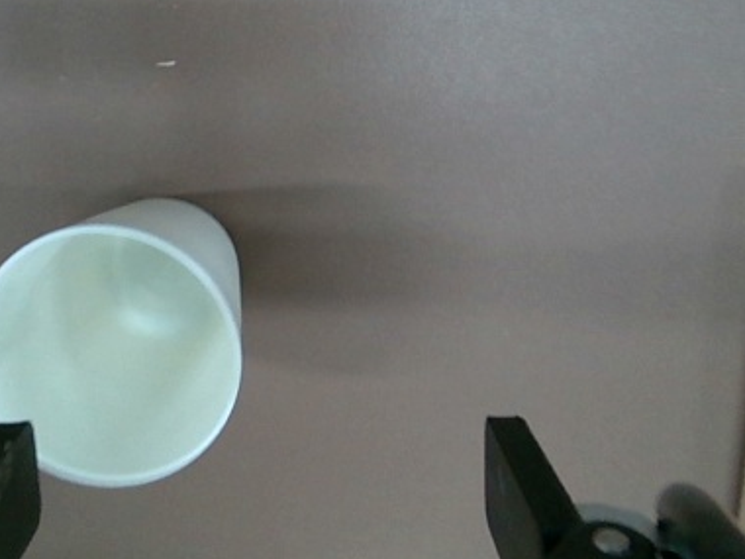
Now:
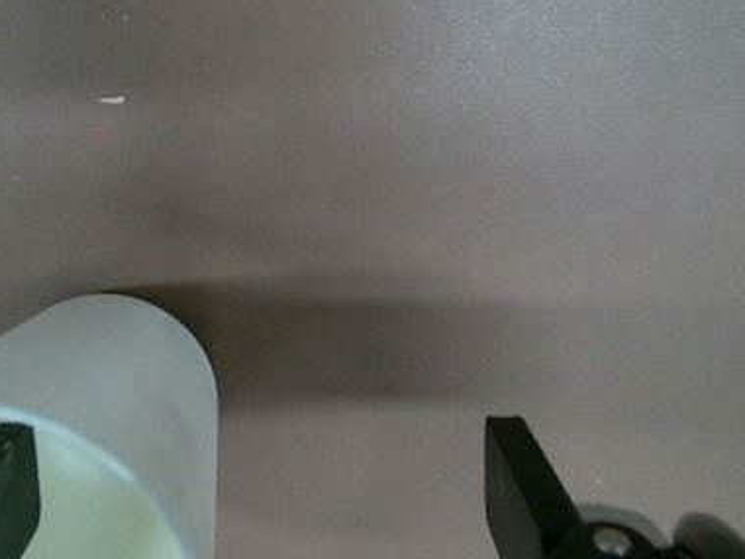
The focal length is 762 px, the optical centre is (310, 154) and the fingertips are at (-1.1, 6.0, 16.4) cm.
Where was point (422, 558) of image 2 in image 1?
[383, 390]
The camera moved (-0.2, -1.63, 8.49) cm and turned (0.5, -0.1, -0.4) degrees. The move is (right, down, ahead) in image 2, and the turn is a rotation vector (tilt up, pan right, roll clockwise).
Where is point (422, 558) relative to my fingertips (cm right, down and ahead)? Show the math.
In image 1: (383, 390)
Lens distortion: small
With the camera's turn undone = (383, 390) rotated by (-0.5, 0.1, 0.4) degrees = (383, 398)
Shift in y = 398 - 558 = -160 px
Pixels from centre = 398 - 154 = 244 px
Depth = (focal length * move down - pixels from centre * move ahead) / shift = (762 * (-1.63) - 244 * 8.49) / (-160) = (-1242.06 - 2071.56) / (-160) = -3313.62 / (-160) = 20.7 cm
Right of the camera = (x - centre x) * depth / focal length = (422 - 310) * 20.7 / 762 = 3.0 cm
Down from the camera = (y - centre y) * depth / focal length = (558 - 154) * 20.7 / 762 = 11.0 cm
From the fingertips = (right, down, depth) - fingertips = (3.0, 11.0, 20.7) - (-1.1, 6.0, 16.4) = (4.1, 5.0, 4.3) cm
If I closed now, would that point be between the fingertips? no
